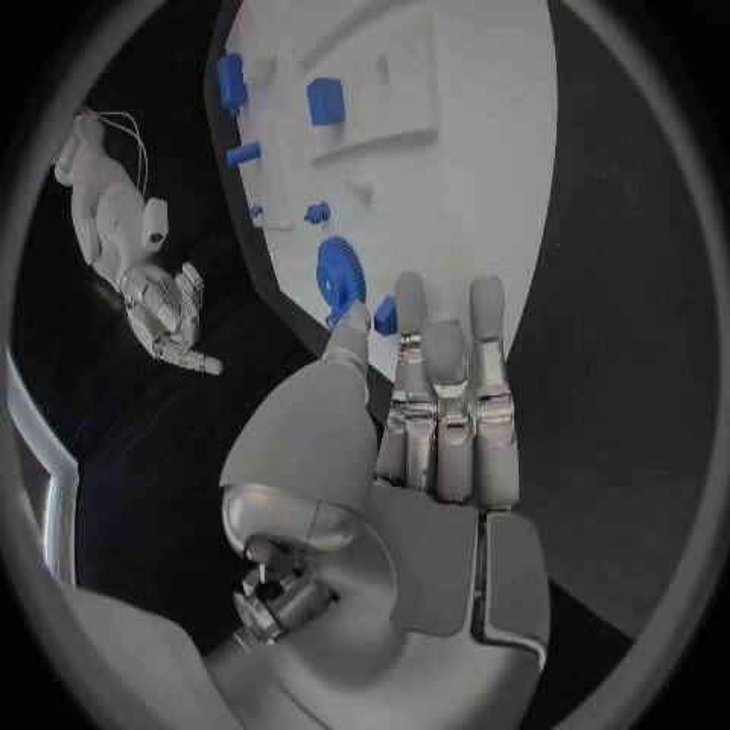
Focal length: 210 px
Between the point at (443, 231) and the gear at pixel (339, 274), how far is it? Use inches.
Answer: 3.4 inches
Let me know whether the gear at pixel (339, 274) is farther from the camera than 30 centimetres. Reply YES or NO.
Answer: NO
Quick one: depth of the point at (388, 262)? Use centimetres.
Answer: 13.7 centimetres
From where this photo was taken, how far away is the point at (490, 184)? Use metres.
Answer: 0.069 metres
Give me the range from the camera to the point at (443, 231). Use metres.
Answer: 0.098 metres
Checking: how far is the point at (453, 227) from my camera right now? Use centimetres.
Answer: 9.3 centimetres
